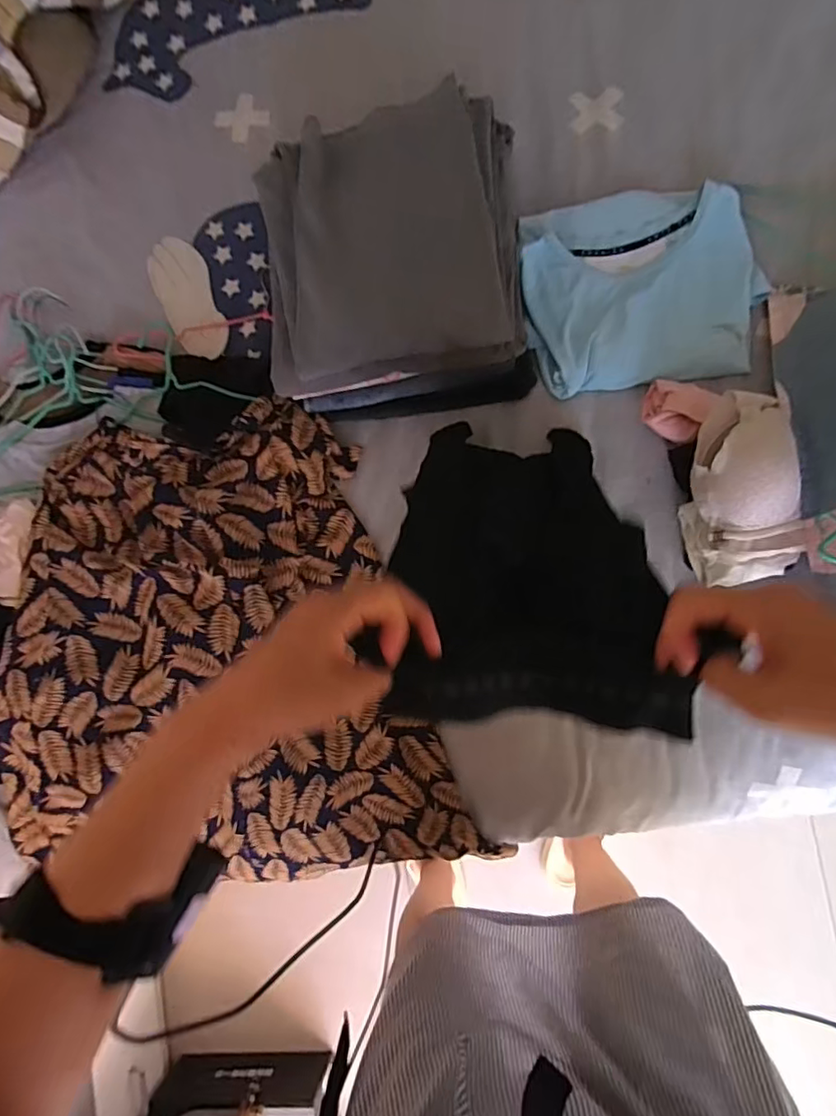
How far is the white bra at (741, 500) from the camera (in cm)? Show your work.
Edge pixels: (733, 392), (743, 584)
Physical span ≈ 21.8 cm
Span in the image = √((743 - 733)² + (584 - 392)²) = 192 px
Focal length ≈ 580 px
Distance from the camera = focal length · physical span / span in the image = 580 · 21.8 / 192 = 65.9 cm
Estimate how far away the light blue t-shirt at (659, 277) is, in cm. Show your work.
Edge pixels: (524, 311), (766, 277)
Physical span ≈ 30.1 cm
Span in the image = √((766 - 524)² + (311 - 277)²) = 244 px
Distance from the camera = focal length · physical span / span in the image = 580 · 30.1 / 244 = 71.5 cm
